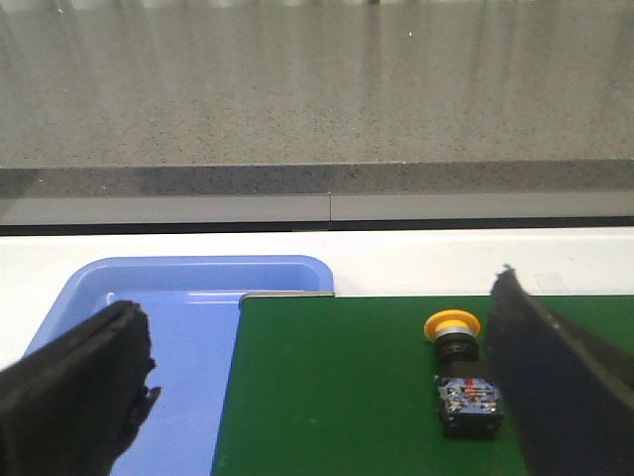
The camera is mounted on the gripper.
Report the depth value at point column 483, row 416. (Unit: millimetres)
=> Around 291 millimetres
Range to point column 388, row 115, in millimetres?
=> Around 619 millimetres
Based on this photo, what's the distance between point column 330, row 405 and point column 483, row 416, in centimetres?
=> Around 9.7 centimetres
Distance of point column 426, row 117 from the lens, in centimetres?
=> Around 61.0 centimetres
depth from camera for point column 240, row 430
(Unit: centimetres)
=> Around 31.2 centimetres
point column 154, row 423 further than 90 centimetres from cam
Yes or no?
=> No
